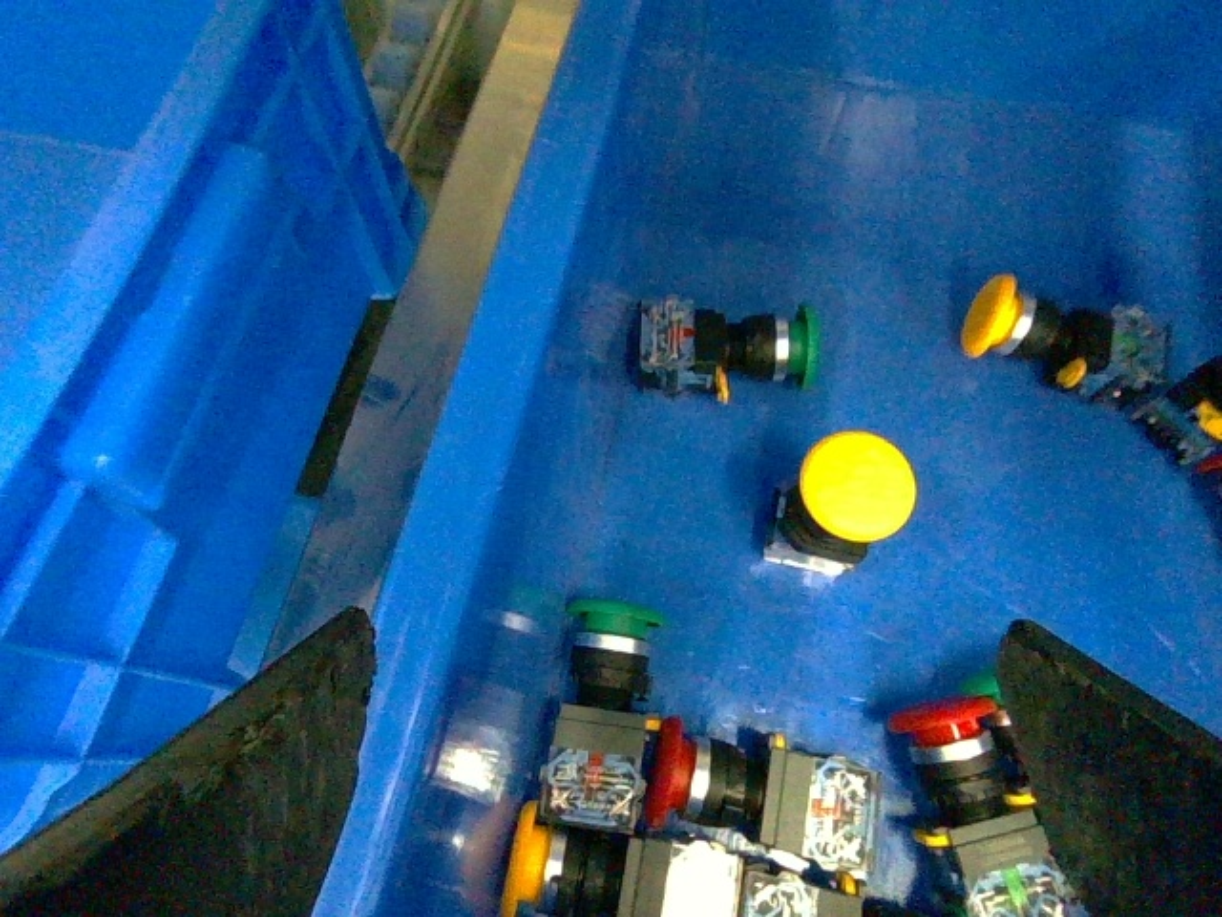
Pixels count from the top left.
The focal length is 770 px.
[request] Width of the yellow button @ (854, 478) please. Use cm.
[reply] 3.4cm
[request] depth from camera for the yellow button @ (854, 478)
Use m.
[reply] 0.232m
